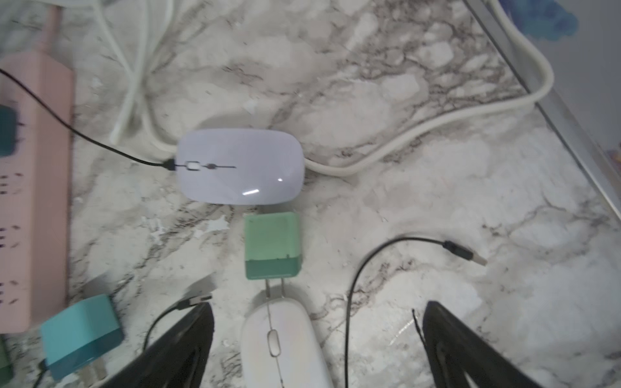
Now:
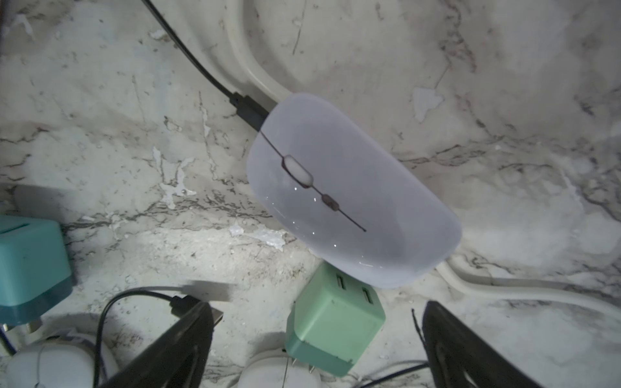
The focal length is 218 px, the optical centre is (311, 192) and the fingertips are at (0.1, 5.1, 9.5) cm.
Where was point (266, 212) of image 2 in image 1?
[209, 212]
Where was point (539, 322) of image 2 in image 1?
[429, 158]
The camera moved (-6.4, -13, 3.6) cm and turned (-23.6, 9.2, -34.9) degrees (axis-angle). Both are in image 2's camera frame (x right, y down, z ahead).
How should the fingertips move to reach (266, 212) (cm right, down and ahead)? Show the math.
In image 1: (209, 212)
Lens distortion: small
Without the rotation = (209, 212) rotated by (23.6, -9.2, 34.9) degrees = (188, 32)
Parallax in y = 32 - 212 = -180 px
Pixels from centre = 32 - 192 = -160 px
Depth = (focal length * move down - pixels from centre * move ahead) / parallax = (218 * (-13) - (-160) * 3.6) / (-180) = (-2834 - (-576)) / (-180) = -2258 / (-180) = 12.5 cm
Right of the camera = (x - centre x) * depth / focal length = (266 - 311) * 12.5 / 218 = -2.6 cm
Down from the camera = (y - centre y) * depth / focal length = (212 - 192) * 12.5 / 218 = 1.1 cm
Offset = (right, down, depth) - fingertips = (-2.6, 1.1, 12.5) - (0.1, 5.1, 9.5) = (-2.7, -4.0, 3.0) cm
Between the fingers? no
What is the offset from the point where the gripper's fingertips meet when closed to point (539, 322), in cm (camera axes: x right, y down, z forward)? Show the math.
In image 1: (429, 158)
Lens distortion: small
Without the rotation = (429, 158) rotated by (23.6, -9.2, 34.9) degrees = (421, 137)
Parallax in y = 137 - 322 = -185 px
Pixels from centre = 137 - 192 = -55 px
Depth = (focal length * move down - pixels from centre * move ahead) / parallax = (218 * (-13) - (-55) * 3.6) / (-185) = (-2834 - (-198)) / (-185) = -2636 / (-185) = 14.2 cm
Right of the camera ≈ 14.9 cm
Down from the camera ≈ 7.9 cm
Offset = (right, down, depth) - fingertips = (14.9, 7.9, 14.2) - (0.1, 5.1, 9.5) = (14.8, 2.8, 4.7) cm
Between the fingers? no
